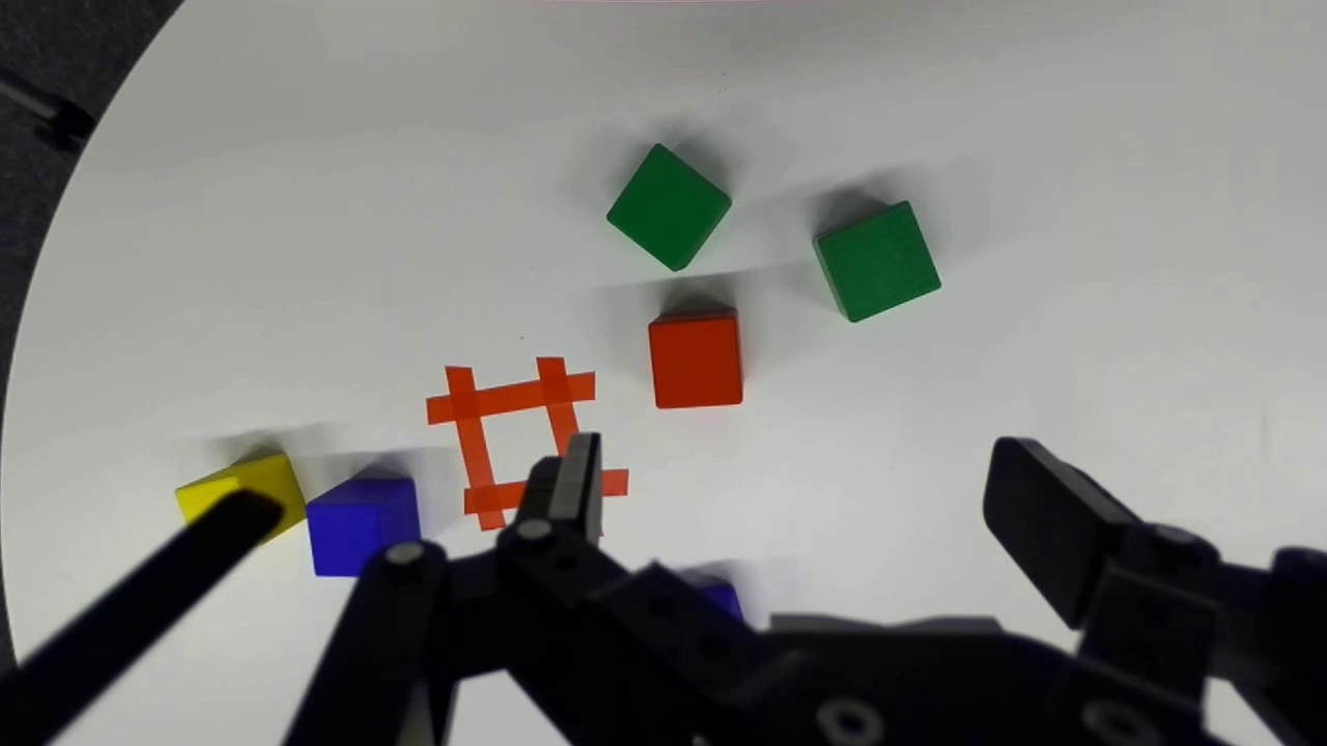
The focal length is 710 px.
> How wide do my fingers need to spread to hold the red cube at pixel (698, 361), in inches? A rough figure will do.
2 inches
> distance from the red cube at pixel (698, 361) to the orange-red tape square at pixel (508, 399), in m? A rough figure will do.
0.14 metres
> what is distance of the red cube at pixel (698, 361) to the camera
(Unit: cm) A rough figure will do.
39 centimetres
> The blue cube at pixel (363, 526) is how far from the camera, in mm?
447 millimetres
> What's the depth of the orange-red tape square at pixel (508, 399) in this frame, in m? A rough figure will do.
0.47 metres
